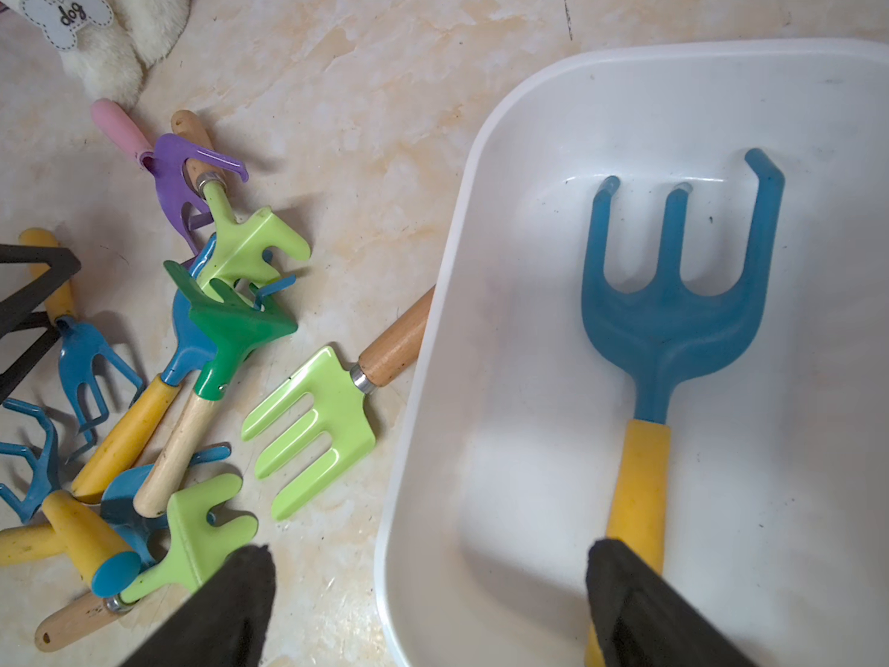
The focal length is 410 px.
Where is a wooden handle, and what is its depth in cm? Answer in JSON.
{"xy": [170, 467], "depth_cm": 25.8}
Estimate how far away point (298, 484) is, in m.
0.247
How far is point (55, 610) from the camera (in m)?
0.309
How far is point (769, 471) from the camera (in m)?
0.171
